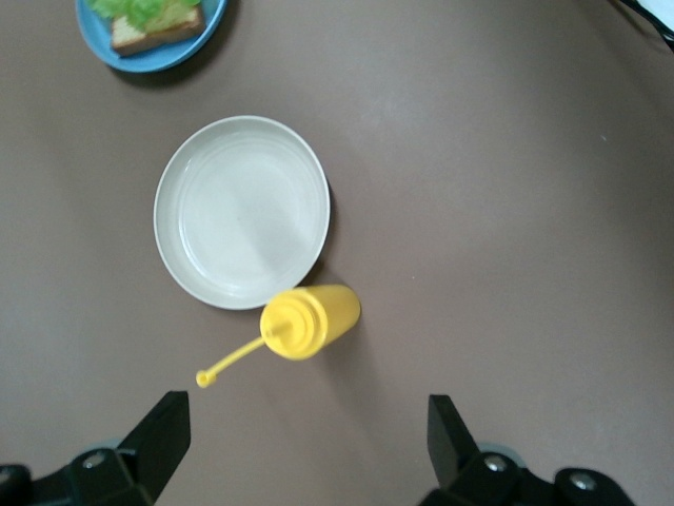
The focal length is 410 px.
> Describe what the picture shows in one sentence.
A gripper's two black fingers reach over a grey-brown surface holding an empty white plate, a yellow squeeze bottle, and a blue plate with bread and lettuce on it.
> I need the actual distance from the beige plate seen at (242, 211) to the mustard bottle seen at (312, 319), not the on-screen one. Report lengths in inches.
8.1 in
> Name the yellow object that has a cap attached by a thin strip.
A squeeze bottle
